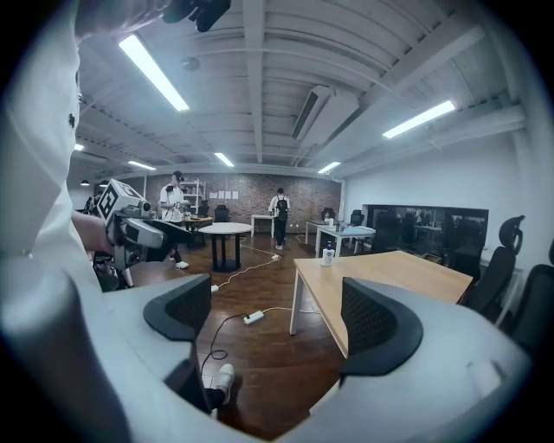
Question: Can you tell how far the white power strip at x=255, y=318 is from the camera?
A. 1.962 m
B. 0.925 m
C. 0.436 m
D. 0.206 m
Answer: B

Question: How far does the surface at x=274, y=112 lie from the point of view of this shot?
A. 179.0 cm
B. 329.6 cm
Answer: A

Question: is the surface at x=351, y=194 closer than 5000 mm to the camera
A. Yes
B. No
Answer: A

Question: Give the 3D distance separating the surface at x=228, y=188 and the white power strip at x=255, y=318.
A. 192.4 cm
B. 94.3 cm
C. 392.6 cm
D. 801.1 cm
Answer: C

